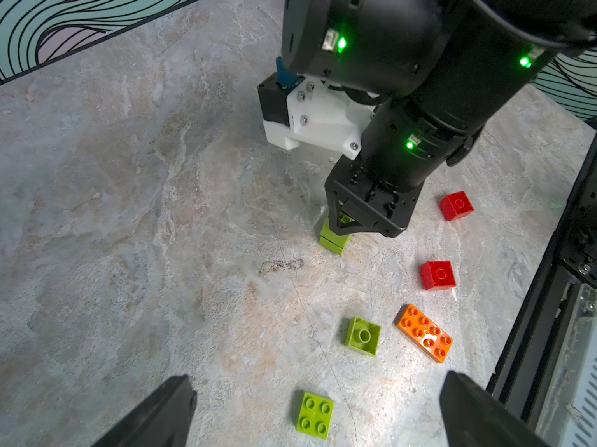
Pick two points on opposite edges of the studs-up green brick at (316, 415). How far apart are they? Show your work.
True size ≈ 3.2 cm
Edge pixels: (300, 412), (330, 419)
Apparent size = sqrt((330 - 300)^2 + (419 - 412)^2) = 31 px
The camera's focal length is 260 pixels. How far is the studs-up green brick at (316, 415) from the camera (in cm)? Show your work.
Distance = focal length * true size / apparent size = 260 * 3.2 / 31 = 26.8 cm
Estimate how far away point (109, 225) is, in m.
0.31
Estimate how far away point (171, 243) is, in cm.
31.2
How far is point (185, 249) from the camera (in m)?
0.31
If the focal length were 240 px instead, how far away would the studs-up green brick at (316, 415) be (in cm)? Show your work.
Distance = focal length * true size / apparent size = 240 * 3.2 / 31 = 24.8 cm
